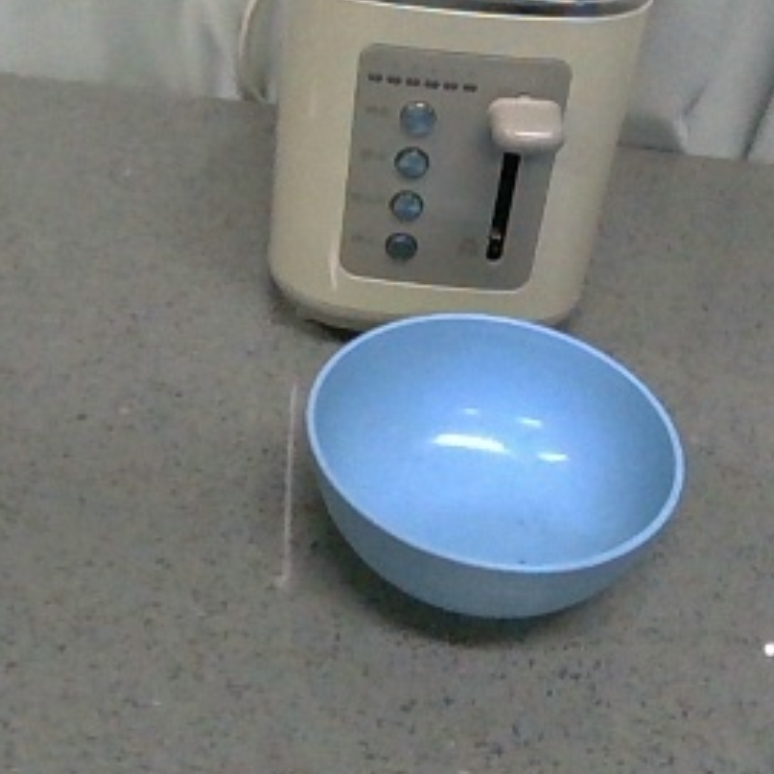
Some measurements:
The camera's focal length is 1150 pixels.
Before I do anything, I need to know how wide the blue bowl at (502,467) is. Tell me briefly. 5.0 inches or so.
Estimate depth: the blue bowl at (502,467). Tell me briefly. I'd say 18.3 inches.
